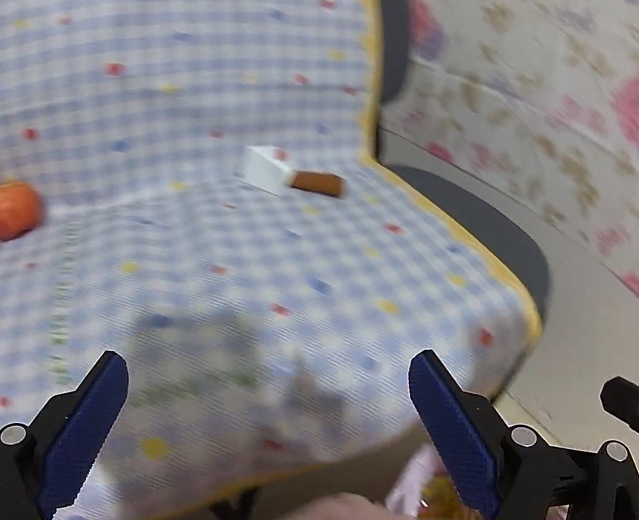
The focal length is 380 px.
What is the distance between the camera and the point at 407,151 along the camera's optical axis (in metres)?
0.835

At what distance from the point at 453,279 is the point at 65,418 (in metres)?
0.354

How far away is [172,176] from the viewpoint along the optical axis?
462mm

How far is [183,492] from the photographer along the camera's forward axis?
0.191 meters

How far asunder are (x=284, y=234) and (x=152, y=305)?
162 millimetres

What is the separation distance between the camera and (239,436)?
21.5 cm

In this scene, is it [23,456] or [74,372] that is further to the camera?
[74,372]

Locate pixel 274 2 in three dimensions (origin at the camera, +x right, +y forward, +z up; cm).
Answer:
(-4.8, 41.3, 33.8)

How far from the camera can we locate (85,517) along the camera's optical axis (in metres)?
0.157

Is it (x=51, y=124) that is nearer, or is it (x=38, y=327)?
(x=38, y=327)

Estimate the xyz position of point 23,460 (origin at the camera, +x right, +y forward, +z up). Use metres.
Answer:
(-0.060, 0.053, -0.044)

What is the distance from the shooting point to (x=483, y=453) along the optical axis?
7.0cm

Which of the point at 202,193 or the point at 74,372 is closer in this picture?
the point at 74,372

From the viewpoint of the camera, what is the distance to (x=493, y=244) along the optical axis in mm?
419

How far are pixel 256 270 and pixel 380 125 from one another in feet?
1.239

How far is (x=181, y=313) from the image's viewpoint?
27.2 centimetres

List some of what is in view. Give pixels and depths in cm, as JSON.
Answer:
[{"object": "brown tube", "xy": [318, 184], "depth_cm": 47.5}, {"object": "white box", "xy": [263, 170], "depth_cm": 48.2}, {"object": "orange fruit", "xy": [10, 211], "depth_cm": 31.6}, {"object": "blue checked cover", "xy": [202, 253], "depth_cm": 33.8}]

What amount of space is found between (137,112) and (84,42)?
0.368ft
